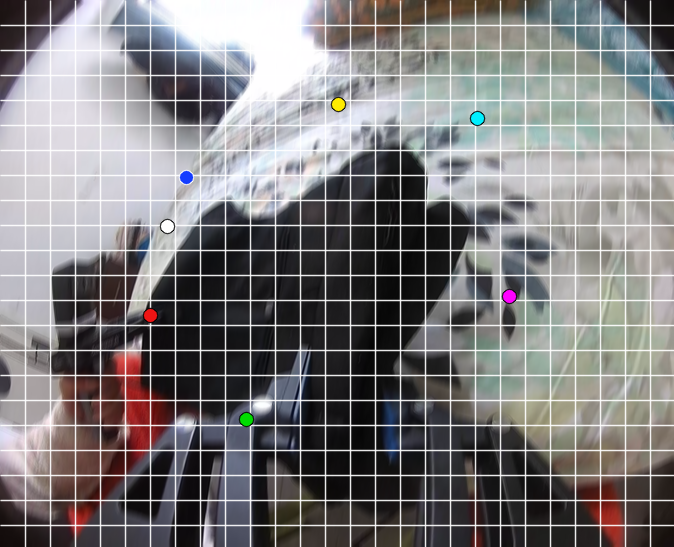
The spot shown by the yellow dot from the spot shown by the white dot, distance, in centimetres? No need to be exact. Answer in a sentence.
The distance from the spot shown by the yellow dot to the spot shown by the white dot is 66 centimetres.
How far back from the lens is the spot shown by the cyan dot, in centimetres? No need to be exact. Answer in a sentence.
Relative to the camera, the spot shown by the cyan dot sits at a depth of 25 centimetres.
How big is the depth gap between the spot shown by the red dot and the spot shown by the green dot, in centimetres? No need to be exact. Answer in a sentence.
Seen from the camera, the spot shown by the red dot lies further off than the spot shown by the green dot by about 15 centimetres.
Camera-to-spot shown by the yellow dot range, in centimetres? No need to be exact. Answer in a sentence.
In this image, the depth of the spot shown by the yellow dot is roughly 43 centimetres.
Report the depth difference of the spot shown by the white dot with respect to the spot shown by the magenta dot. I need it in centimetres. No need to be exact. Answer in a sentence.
With the spot shown by the magenta dot set to zero depth, the spot shown by the white dot sits at 55 centimetres.
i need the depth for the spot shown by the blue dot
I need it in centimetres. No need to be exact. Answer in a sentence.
From where the picture was taken, the spot shown by the blue dot is about 83 centimetres away.
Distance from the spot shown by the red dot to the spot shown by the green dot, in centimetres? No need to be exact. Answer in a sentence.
distance from the spot shown by the green dot to the spot shown by the red dot is roughly 23 centimetres
